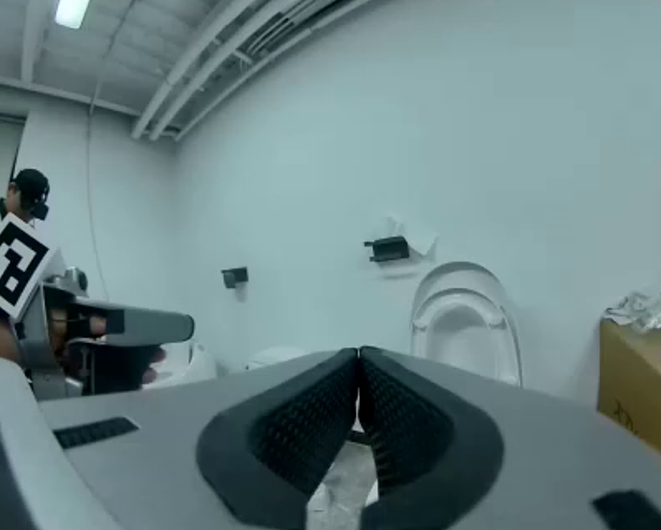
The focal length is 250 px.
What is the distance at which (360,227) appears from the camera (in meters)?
1.20

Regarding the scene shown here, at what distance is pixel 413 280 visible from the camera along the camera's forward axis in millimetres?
1063

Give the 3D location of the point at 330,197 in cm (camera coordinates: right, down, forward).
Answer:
(-0.4, -35.1, 128.4)

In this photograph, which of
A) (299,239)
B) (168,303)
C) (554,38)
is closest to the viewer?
(554,38)

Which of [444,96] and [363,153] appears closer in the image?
[444,96]

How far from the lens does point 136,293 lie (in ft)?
6.72

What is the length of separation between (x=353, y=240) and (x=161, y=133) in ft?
7.90

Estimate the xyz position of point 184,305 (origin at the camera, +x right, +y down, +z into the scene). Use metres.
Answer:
(-1.447, 0.436, 2.386)

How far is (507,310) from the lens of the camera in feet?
2.24

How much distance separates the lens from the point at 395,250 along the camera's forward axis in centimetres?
106.3

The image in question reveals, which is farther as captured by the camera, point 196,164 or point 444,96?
point 196,164

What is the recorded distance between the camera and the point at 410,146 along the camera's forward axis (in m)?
1.01

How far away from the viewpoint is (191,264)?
7.341 feet

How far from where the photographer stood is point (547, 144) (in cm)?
67.6

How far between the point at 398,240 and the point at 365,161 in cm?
44.5

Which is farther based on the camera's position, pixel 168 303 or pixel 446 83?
pixel 168 303

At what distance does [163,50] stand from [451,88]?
2.12 meters

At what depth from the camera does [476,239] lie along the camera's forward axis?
0.89 m

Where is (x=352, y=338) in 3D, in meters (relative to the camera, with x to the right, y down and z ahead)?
(0.104, 0.377, 1.274)

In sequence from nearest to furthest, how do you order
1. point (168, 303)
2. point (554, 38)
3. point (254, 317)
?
point (554, 38) < point (254, 317) < point (168, 303)

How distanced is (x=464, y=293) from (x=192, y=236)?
88.82 inches

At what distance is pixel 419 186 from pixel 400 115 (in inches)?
14.78

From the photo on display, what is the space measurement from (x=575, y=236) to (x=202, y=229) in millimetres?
2467
